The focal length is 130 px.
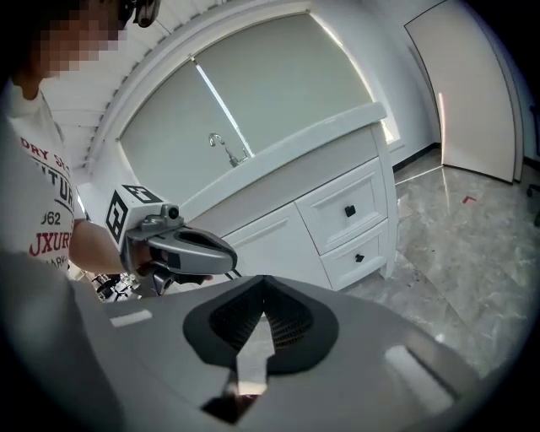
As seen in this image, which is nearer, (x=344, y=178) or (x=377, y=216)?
(x=344, y=178)

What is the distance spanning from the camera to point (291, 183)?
0.33 m

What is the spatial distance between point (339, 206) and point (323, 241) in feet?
0.43

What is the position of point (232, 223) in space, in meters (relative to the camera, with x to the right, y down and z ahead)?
(-0.109, 0.027, 0.374)

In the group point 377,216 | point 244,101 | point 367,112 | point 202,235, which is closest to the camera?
point 202,235

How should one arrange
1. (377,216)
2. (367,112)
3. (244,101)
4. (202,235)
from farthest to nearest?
(244,101)
(377,216)
(367,112)
(202,235)

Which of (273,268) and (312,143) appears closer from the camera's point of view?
(312,143)

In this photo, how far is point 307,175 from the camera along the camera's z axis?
32.5 centimetres

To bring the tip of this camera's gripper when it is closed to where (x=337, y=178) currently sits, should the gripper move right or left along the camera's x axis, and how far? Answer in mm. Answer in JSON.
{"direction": "right", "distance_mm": 201}

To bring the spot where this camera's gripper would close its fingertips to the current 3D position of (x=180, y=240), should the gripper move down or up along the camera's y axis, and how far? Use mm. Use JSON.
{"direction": "up", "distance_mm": 24}

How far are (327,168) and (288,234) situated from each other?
228 mm

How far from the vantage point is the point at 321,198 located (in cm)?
35.0

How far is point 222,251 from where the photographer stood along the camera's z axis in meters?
0.13

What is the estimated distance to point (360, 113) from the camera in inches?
9.06

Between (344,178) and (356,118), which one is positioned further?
(344,178)

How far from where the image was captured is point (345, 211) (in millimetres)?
370

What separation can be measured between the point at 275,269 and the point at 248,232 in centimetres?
18.6

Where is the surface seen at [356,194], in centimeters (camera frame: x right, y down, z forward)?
(27.4, -6.2, 35.1)

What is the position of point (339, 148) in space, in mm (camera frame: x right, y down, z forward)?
(192, -180, 297)

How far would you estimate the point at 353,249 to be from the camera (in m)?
0.42

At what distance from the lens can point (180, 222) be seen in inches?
6.53

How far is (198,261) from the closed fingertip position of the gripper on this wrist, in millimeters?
67

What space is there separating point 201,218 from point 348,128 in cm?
47.0

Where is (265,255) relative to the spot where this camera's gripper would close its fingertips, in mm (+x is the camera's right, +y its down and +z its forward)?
(-5, 88, 319)

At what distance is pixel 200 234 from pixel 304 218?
0.29 meters

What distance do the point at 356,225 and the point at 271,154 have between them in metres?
0.36

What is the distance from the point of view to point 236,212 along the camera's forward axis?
1.175 feet
